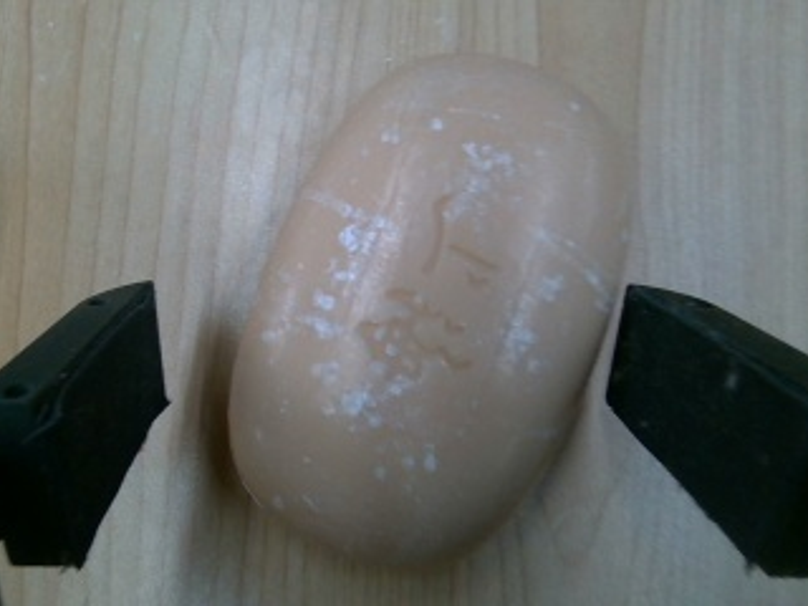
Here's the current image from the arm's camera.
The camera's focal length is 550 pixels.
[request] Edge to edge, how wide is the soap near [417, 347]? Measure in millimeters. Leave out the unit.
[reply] 56
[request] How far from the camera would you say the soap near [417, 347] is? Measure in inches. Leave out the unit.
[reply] 3.3
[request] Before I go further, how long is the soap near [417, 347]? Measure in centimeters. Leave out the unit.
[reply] 8.9
